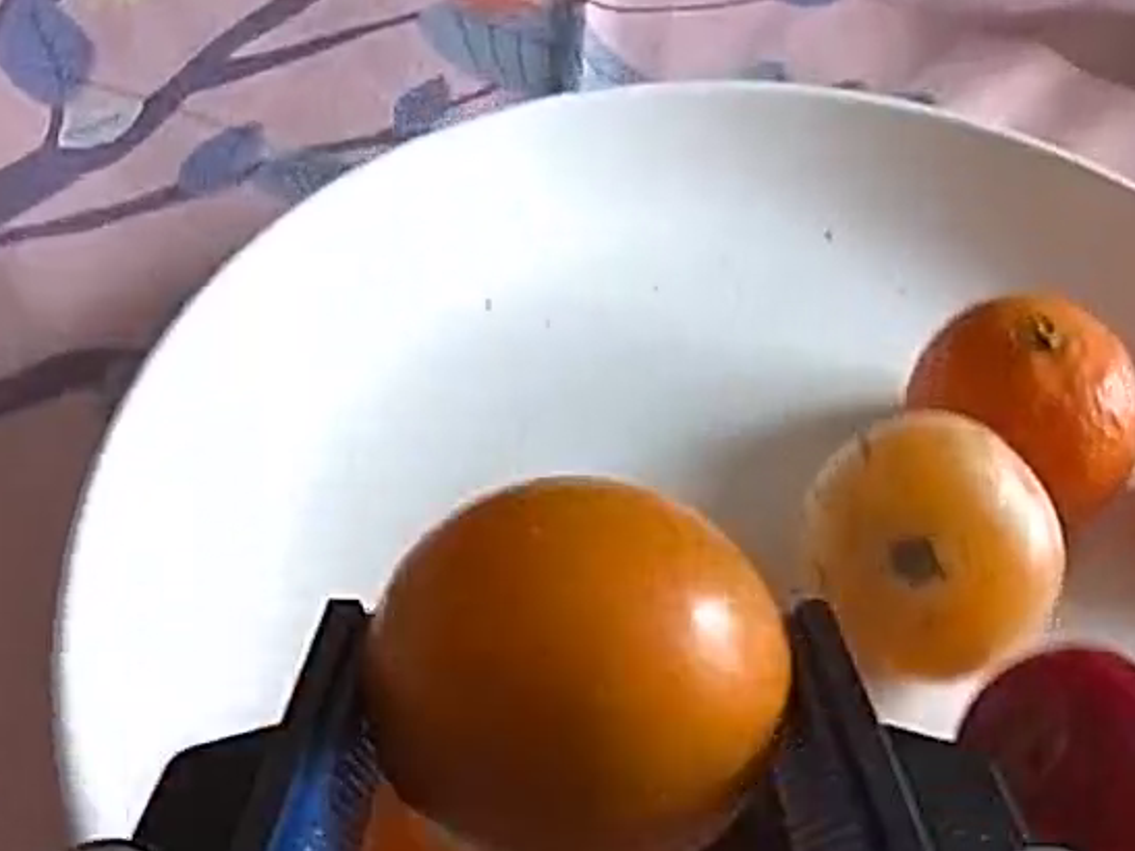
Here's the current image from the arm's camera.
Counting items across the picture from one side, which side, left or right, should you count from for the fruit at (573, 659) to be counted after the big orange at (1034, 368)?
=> right
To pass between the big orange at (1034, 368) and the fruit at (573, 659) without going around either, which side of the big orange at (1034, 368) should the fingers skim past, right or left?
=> left
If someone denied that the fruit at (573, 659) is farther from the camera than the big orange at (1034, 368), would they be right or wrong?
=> right
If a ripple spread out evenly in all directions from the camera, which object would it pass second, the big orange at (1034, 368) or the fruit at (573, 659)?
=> the big orange
